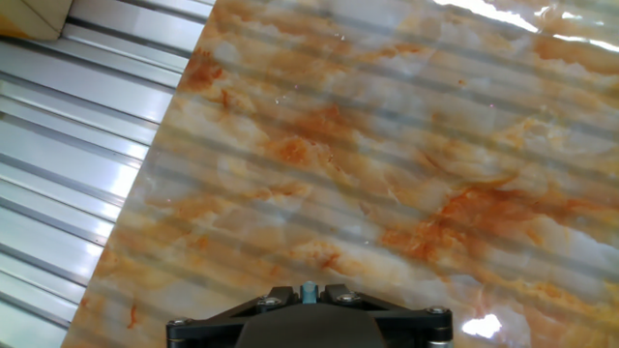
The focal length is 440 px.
> Camera-to-spot at pixel (265,64) range?
43.3 cm
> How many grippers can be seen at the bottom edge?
There is one gripper at the bottom edge.
> please estimate depth for the spot at pixel (159,35)
45.3 cm
> In the actual world, the ribbed metal table at pixel (67,165) is how far from the spot at pixel (262,282)?
22.8 cm
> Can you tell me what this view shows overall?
A glossy, marble-patterned surface in orange and whitish grey fills most of the view, with bright light reflecting off it. To its left is a ribbed, silvery metal surface with part of a yellowish-tan object in the upper corner. A dark gripper pokes in at the bottom.
> The ribbed metal table at pixel (67,165) is how far from the camera?
43.3 cm
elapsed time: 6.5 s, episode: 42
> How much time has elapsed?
6.5 s
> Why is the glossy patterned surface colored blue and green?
It isn't blue and green; its marbled pattern is mostly orange, brown and whitish grey.
